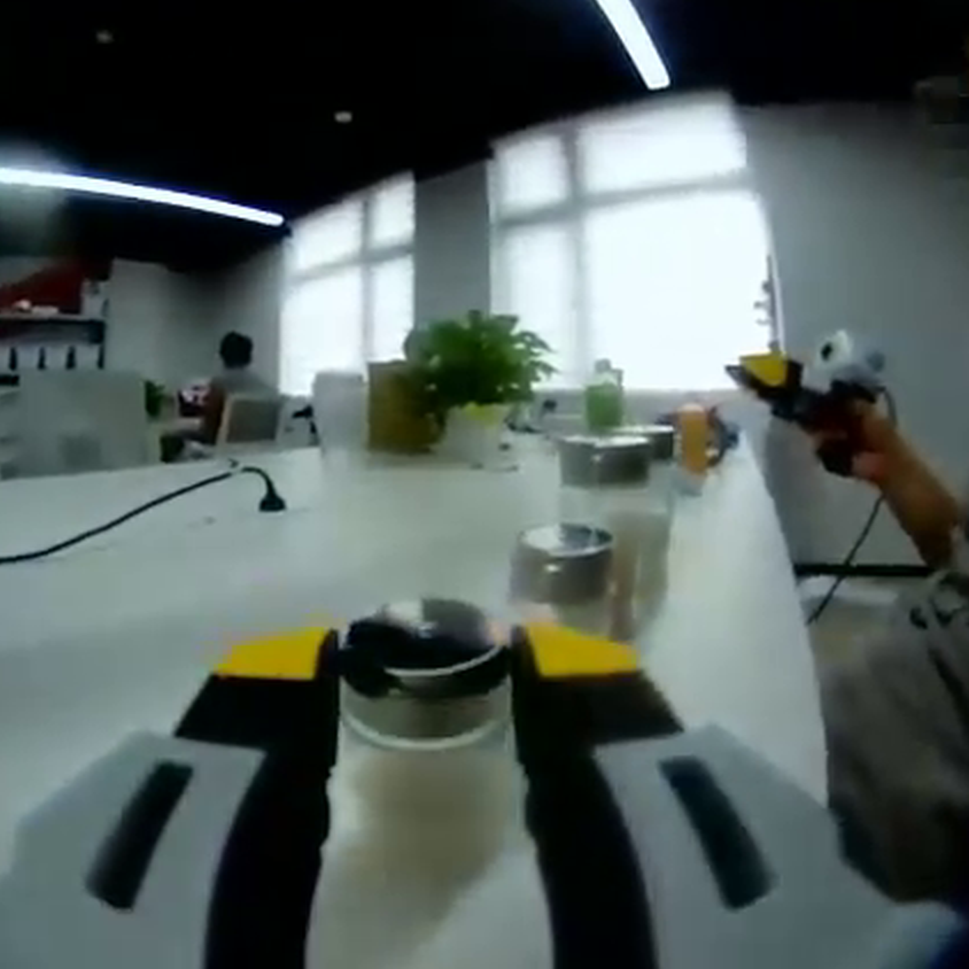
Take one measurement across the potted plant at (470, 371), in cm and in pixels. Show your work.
Physical size: about 31.9 cm
Edges: (435, 421), (509, 316)
Apparent size = sqrt((509 - 435)^2 + (421 - 316)^2) = 128 px
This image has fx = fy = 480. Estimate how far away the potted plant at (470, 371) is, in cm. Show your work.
Distance from the camera = focal length * physical size / apparent size = 480 * 31.9 / 128 = 119.6 cm
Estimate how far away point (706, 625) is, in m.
0.25
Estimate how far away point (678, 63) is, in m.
1.97
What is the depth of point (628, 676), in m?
0.08
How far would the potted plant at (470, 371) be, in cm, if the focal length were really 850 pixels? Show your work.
Distance from the camera = focal length * physical size / apparent size = 850 * 31.9 / 128 = 211.8 cm
